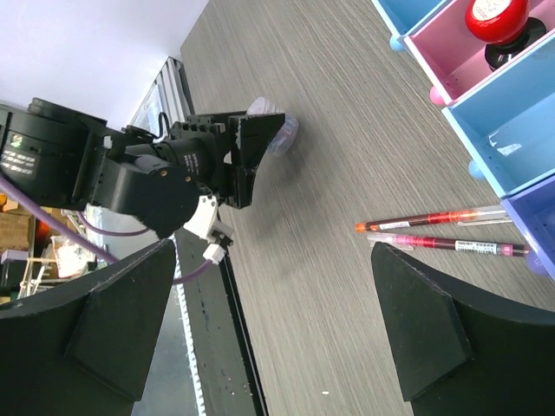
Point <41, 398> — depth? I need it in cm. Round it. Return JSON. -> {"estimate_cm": 7}
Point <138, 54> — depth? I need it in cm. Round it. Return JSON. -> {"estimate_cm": 77}
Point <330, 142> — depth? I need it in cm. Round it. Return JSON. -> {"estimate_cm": 40}
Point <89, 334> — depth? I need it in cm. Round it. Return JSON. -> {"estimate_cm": 8}
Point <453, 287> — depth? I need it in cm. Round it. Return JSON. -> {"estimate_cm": 9}
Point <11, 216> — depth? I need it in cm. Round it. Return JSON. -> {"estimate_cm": 332}
